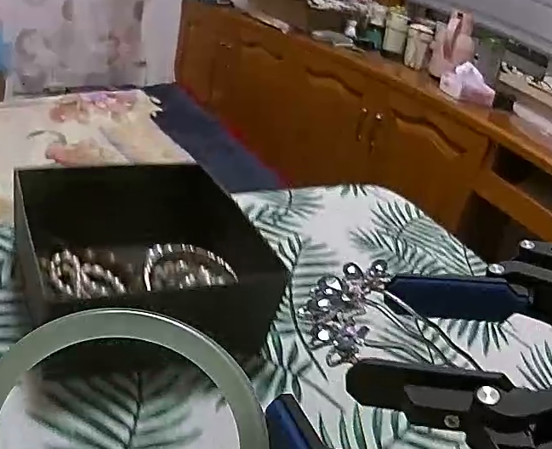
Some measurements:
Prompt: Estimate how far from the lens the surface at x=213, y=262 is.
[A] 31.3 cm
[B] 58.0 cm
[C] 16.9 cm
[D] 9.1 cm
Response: [A] 31.3 cm

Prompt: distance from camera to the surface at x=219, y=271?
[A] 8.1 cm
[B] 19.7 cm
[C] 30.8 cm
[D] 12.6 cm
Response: [C] 30.8 cm

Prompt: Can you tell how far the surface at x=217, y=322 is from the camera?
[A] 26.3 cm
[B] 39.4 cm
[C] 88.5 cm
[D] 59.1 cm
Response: [A] 26.3 cm

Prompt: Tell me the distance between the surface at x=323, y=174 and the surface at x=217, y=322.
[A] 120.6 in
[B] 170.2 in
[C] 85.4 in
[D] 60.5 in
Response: [D] 60.5 in

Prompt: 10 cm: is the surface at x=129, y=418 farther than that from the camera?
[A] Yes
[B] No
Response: [A] Yes

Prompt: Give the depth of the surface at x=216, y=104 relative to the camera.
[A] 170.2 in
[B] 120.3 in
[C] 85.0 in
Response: [C] 85.0 in

